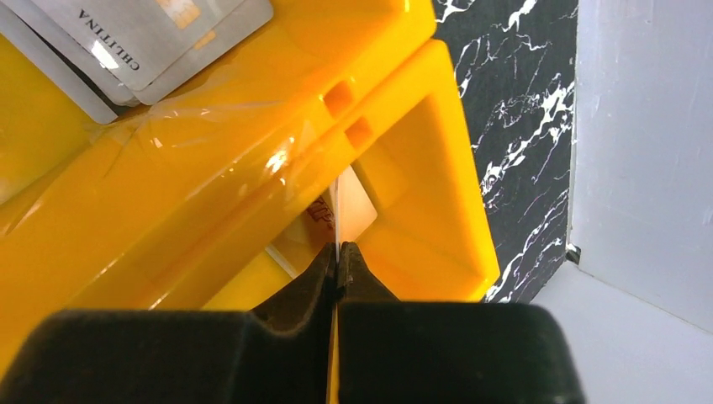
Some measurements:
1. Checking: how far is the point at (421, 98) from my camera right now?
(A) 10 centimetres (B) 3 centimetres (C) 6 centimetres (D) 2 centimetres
(A)
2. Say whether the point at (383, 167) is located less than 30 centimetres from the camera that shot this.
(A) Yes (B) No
(A)
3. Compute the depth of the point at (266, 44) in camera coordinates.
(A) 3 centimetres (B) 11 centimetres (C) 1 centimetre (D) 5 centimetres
(B)
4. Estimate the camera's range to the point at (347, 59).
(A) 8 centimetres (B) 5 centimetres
(A)
